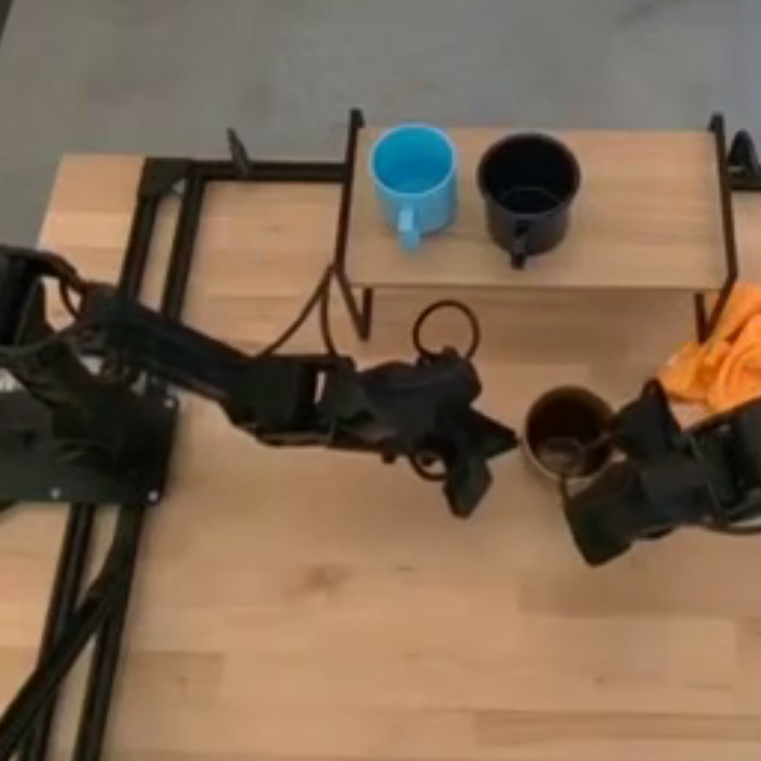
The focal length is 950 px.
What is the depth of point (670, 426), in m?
0.842
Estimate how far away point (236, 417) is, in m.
0.818
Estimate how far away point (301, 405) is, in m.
0.832
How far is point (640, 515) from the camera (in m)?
0.715
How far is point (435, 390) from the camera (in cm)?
88.7
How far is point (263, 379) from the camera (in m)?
0.810
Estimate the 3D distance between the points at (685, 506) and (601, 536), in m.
0.112
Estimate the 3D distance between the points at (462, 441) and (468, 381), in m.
0.062
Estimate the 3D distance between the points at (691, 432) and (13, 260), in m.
0.533
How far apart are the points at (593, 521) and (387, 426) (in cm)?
19.4
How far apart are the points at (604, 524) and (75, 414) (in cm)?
49.3
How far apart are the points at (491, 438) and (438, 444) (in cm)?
6.2
